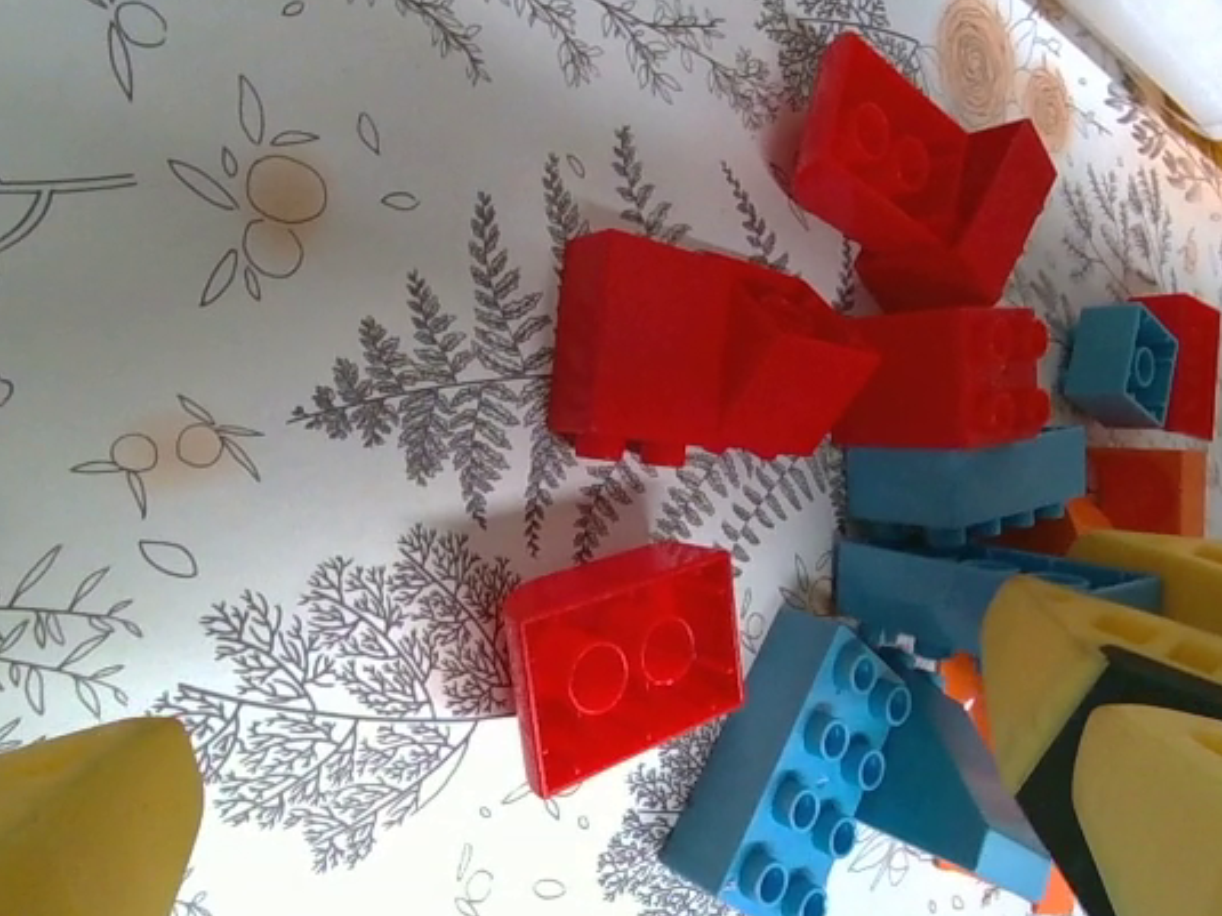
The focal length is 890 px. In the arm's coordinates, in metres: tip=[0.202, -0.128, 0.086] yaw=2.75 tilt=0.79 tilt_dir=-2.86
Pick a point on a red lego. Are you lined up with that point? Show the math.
Red lego: pixel (624, 640)
Going straight down, the gripper lands at: (364, 632)
Gap right in the image ≈ 0.040 m
Gap up in the image ≈ -0.003 m
Image right, in the arm's axes = (cos(yaw), sin(yaw)) = (cos(2.75), sin(2.75)) = (-0.924, 0.382)
Image up, in the arm's axes = (-sin(yaw), cos(yaw)) = (-0.382, -0.924)
Move = gap right × image right + gap up × image up = 0.040 × (-0.924, 0.382) + (-0.003) × (-0.382, -0.924) = (-0.036, 0.018) m
New position = tip + move = (0.202, -0.128) + (-0.036, 0.018) = (0.166, -0.110) m
Distance to move = √((-0.036)² + 0.018²) = 0.040 m
Lined up (within 0.02 m)? 0.040 ≥ 0.02, so no
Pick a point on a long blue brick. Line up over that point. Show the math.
Long blue brick: pixel (955, 494)
Going straight down, the gripper lands at: (364, 632)
Gap right in the image ≈ 0.129 m
Gap up in the image ≈ 0.019 m
Image right, in the arm's axes = (cos(yaw), sin(yaw)) = (cos(2.75), sin(2.75)) = (-0.924, 0.382)
Image up, in the arm's axes = (-sin(yaw), cos(yaw)) = (-0.382, -0.924)
Move = gap right × image right + gap up × image up = 0.129 × (-0.924, 0.382) + 0.019 × (-0.382, -0.924) = (-0.126, 0.032) m
New position = tip + move = (0.202, -0.128) + (-0.126, 0.032) = (0.076, -0.096) m
Distance to move = √((-0.126)² + 0.032²) = 0.130 m
Lined up to begin with (within 0.02 m)? 0.130 ≥ 0.02, so no
